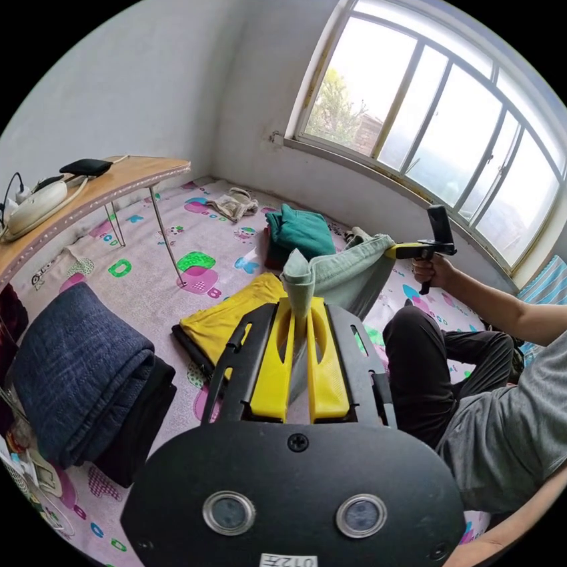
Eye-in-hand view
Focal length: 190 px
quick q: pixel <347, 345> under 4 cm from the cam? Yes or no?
no

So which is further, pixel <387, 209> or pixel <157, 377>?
pixel <387, 209>

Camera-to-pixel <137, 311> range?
59.2 cm

